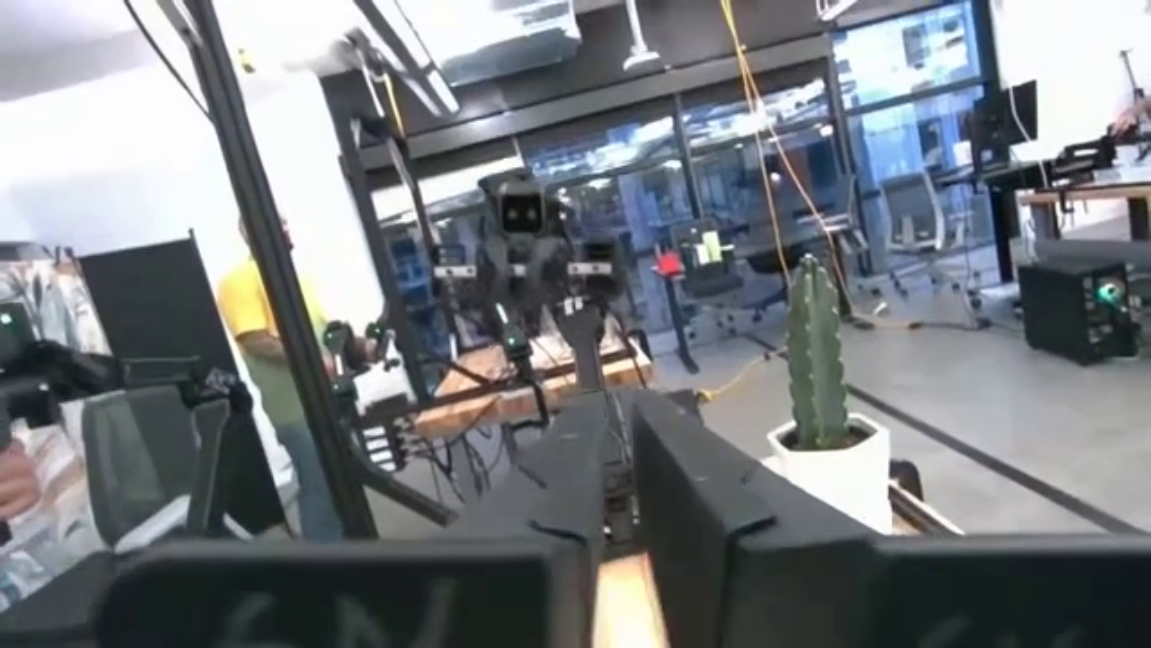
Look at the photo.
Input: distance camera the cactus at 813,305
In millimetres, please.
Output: The camera is 690 mm from the cactus at 813,305.
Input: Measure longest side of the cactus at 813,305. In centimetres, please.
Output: Roughly 24.2 cm.
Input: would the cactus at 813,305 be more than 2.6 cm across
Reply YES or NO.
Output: YES.
